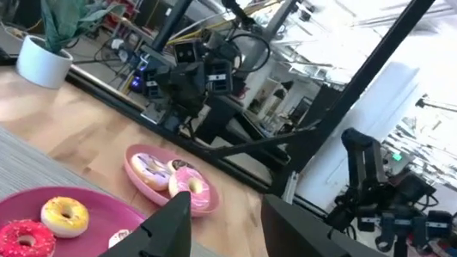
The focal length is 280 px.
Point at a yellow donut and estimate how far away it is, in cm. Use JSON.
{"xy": [63, 213], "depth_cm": 26.4}
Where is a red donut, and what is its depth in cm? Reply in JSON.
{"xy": [24, 240], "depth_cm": 22.5}
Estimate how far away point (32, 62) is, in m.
0.486
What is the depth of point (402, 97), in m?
2.149
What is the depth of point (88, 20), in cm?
54.2
